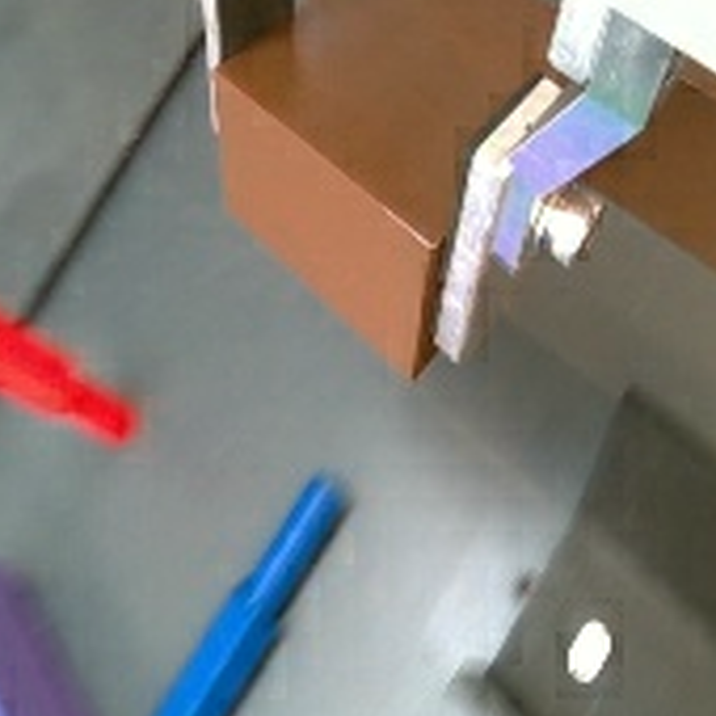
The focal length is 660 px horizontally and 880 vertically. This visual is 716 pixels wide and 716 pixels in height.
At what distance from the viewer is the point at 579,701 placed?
0.22 metres

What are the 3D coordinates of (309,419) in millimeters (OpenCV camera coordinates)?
(-21, 20, 284)

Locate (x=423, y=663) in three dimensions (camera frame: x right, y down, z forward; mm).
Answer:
(23, 83, 243)

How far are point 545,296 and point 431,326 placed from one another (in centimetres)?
13.6

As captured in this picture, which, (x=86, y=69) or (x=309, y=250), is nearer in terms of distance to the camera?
(x=309, y=250)

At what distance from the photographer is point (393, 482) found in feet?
0.87

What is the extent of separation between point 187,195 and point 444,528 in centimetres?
18.9

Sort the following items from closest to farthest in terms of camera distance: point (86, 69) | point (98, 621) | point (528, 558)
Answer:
point (528, 558) → point (98, 621) → point (86, 69)

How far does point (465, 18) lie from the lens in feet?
0.55

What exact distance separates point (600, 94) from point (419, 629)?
0.592ft

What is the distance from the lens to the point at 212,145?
1.135ft

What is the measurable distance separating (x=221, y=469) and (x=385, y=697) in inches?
4.03

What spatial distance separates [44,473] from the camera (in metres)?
0.33

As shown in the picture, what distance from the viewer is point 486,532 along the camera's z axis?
24.8cm

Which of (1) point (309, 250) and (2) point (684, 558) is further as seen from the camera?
(2) point (684, 558)

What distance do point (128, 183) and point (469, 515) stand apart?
0.768 ft

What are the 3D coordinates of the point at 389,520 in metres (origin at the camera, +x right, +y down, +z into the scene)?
(0.012, 0.047, 0.261)

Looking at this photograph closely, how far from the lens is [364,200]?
133 mm

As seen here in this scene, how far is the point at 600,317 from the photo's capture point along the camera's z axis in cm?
25.4

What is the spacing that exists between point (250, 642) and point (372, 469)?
0.07 m

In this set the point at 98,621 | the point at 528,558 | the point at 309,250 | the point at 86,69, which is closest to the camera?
the point at 309,250

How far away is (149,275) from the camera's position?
0.34m

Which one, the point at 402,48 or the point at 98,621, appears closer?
the point at 402,48
